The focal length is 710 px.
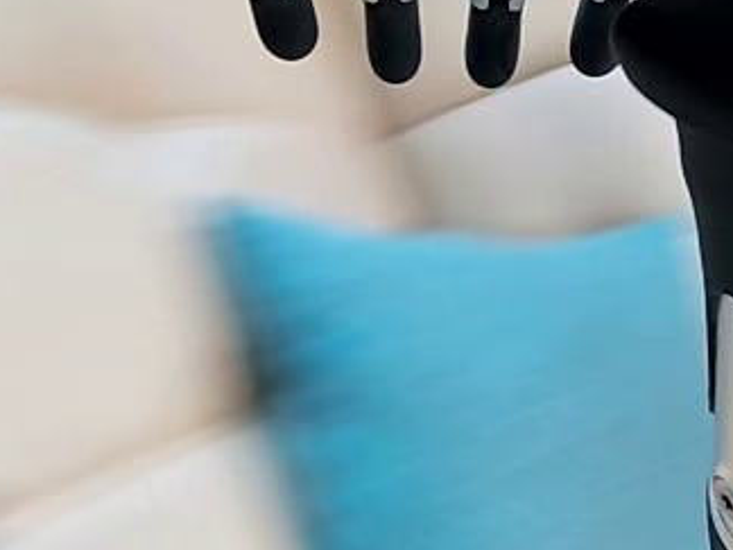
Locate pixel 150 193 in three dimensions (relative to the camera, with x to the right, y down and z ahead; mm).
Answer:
(-113, -44, 384)

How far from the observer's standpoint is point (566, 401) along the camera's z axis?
0.371 metres

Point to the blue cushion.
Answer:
(492,444)

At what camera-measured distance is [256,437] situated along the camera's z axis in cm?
38.6

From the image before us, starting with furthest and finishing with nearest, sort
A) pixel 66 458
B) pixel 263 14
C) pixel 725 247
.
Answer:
pixel 66 458
pixel 263 14
pixel 725 247

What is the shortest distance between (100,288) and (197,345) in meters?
0.058

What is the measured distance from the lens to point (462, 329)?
0.366 m

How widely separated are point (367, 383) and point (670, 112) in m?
0.301

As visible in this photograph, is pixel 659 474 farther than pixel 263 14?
Yes

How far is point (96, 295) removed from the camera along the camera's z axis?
335mm

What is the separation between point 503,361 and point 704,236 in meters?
0.302

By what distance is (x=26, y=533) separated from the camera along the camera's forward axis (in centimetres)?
28.2

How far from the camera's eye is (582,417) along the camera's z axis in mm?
371

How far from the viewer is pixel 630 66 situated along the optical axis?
64 millimetres

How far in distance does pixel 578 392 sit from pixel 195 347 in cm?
20.0

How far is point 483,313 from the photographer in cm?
37.5

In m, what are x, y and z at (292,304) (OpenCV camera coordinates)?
(-0.037, 0.014, 0.369)
